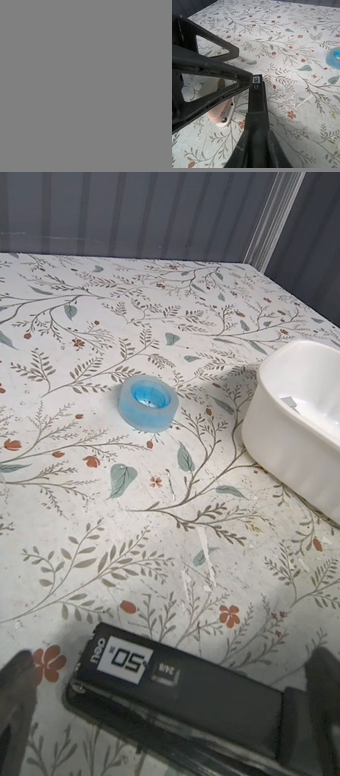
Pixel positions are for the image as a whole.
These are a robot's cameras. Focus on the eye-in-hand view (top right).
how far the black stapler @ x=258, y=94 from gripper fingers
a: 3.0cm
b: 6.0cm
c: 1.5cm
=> b
